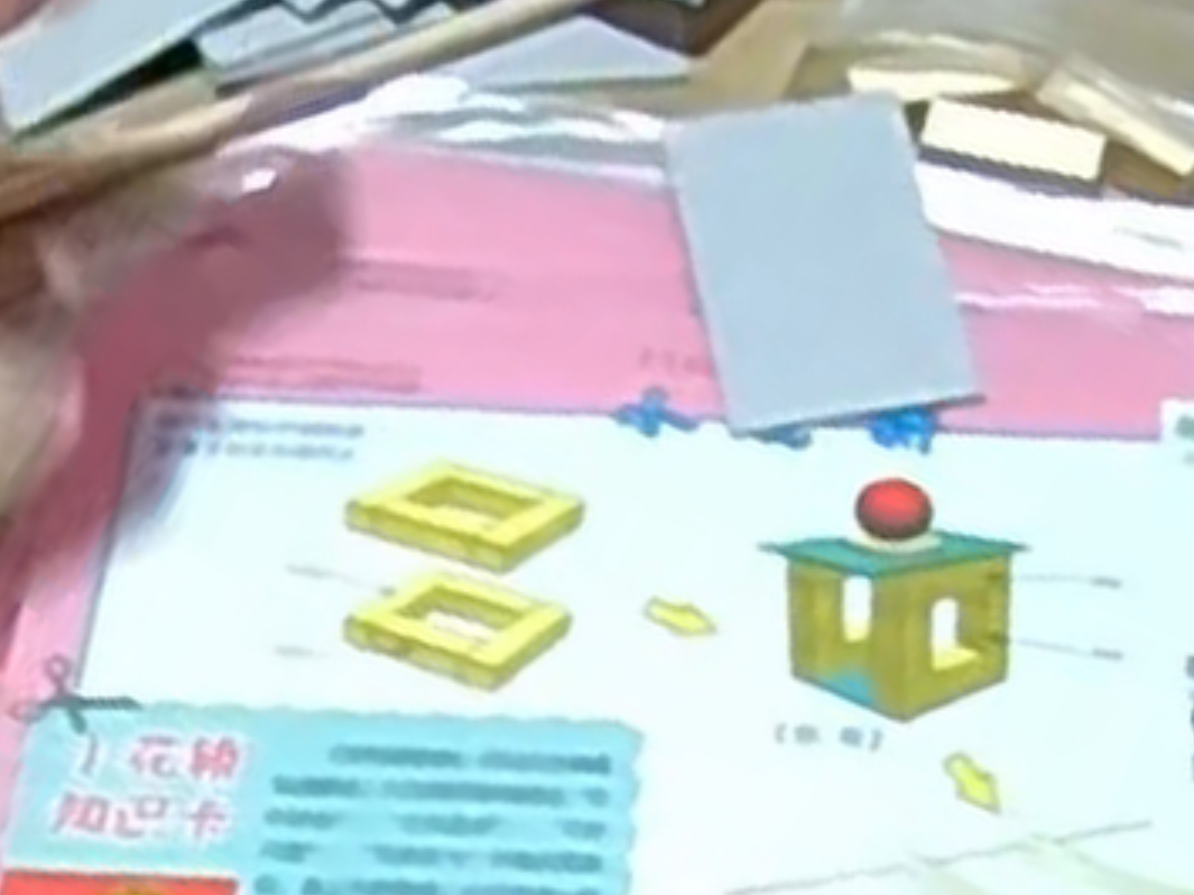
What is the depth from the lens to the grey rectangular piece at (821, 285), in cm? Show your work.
Edge pixels: (783, 102), (859, 419)
Actual size across the line of sight ≈ 5.2 cm
Size in pixels = sqrt((859 - 783)^2 + (419 - 102)^2) = 326 px
Focal length ≈ 2510 px
Distance = focal length * actual size / size in pixels = 2510 * 5.2 / 326 = 40.0 cm
